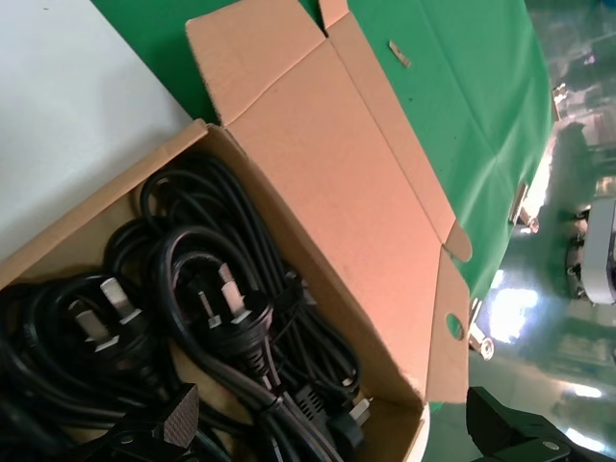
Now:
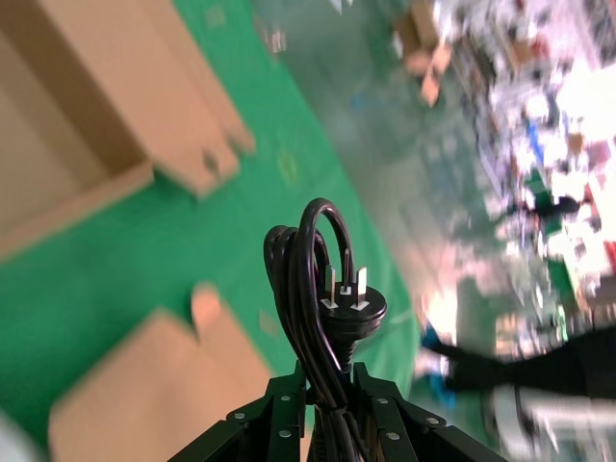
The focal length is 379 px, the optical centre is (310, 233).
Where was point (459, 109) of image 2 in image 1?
out of view
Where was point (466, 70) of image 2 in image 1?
out of view
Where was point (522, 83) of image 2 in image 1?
out of view
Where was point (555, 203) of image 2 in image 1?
out of view
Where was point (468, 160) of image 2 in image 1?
out of view
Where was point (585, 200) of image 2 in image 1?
out of view
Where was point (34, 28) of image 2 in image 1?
out of view
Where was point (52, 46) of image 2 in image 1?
out of view
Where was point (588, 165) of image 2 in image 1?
out of view
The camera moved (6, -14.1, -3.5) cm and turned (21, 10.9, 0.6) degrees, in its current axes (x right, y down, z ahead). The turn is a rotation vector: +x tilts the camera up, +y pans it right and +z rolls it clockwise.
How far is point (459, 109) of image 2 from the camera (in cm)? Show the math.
Match in image 1: out of view, so can't triangulate
Depth ≈ 555.9 cm
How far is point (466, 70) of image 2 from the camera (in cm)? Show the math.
Match in image 1: out of view, so can't triangulate
Depth ≈ 580.3 cm
